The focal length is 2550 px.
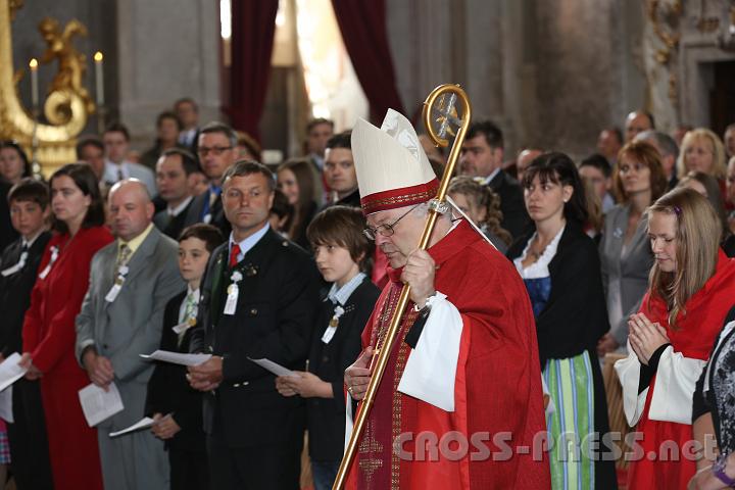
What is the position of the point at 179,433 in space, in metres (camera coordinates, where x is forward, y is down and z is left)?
(11.60, 0.86, 0.86)

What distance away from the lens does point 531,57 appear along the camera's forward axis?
1131 inches

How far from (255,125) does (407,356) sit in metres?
18.7

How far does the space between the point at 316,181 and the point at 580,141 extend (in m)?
8.93

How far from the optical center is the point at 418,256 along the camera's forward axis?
7.07 metres

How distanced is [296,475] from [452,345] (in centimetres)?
354

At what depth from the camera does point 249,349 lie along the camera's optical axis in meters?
10.4

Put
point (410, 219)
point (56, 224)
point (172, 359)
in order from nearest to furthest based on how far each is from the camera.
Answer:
point (410, 219) < point (172, 359) < point (56, 224)

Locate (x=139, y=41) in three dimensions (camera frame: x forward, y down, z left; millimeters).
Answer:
(22828, -1823, 2043)

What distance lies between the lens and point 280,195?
44.2ft

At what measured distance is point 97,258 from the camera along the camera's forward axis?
1269 cm

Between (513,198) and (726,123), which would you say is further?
(726,123)

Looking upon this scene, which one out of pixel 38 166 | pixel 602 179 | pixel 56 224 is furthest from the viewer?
pixel 38 166

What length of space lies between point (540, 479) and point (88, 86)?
657 inches

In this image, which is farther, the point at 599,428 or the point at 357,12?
the point at 357,12

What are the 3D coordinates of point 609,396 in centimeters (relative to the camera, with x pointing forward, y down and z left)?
(1314, 78, -125)

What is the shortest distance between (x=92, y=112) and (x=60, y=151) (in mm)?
549

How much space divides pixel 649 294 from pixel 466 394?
1.89 meters

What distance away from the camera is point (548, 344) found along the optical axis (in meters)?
10.6

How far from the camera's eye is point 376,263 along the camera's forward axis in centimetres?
1182

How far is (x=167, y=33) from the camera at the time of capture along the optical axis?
22.9m

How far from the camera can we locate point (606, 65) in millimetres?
26922
